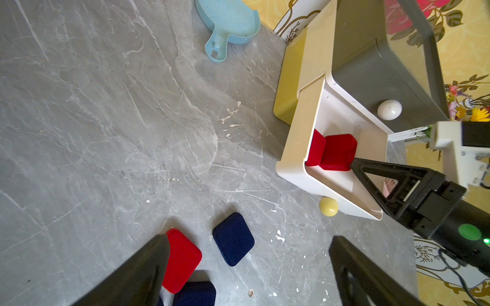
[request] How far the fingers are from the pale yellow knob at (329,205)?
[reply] My estimate: 21.5 centimetres.
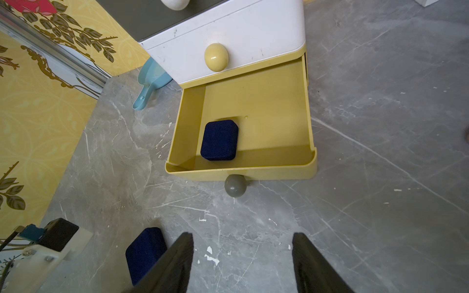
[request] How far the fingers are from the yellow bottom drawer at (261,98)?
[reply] My estimate: 22.4 centimetres.
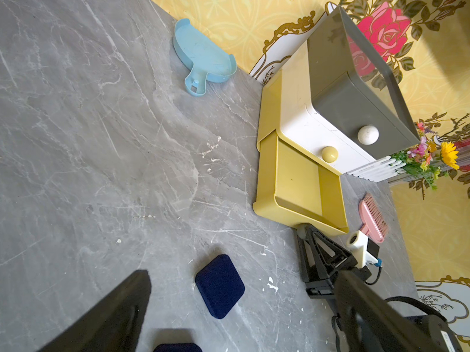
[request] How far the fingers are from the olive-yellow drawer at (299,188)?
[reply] My estimate: 37.6 centimetres.
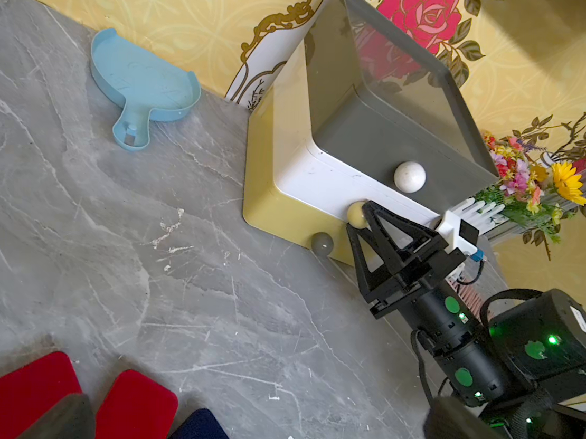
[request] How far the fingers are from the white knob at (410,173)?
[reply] My estimate: 30.5 centimetres.
